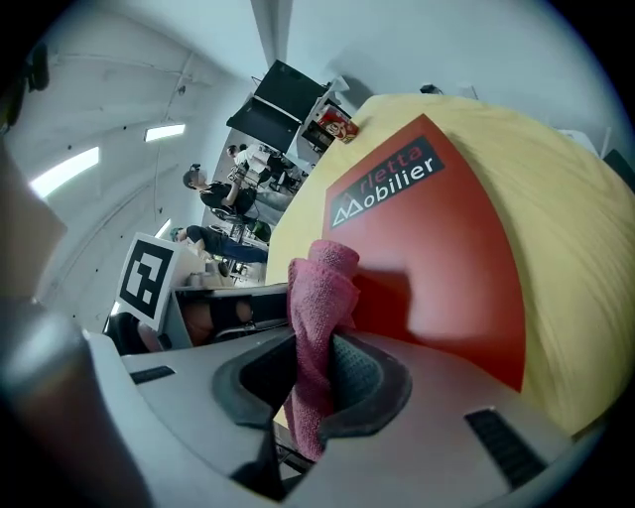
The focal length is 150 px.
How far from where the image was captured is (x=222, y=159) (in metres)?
3.746

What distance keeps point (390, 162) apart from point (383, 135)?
0.132 metres

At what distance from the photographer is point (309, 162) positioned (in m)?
1.472

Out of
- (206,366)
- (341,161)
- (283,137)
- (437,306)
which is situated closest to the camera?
(206,366)

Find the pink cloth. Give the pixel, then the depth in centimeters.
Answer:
(317, 299), 9.4 centimeters

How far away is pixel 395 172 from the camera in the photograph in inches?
4.94

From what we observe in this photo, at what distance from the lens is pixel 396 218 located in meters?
0.114

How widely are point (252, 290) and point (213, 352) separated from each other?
0.051 metres

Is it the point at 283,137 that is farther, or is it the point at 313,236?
the point at 283,137

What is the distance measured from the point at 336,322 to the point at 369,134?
32.5cm

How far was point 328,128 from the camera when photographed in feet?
0.905

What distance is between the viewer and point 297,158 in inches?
53.52

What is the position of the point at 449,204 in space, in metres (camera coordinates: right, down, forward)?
(0.090, -0.029, 0.078)

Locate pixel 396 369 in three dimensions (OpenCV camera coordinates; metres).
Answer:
(0.034, 0.051, 0.048)

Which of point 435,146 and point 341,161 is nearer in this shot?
point 435,146

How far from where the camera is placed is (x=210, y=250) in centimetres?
198.3

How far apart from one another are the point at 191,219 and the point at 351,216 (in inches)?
243.27

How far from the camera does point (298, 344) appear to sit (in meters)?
0.086
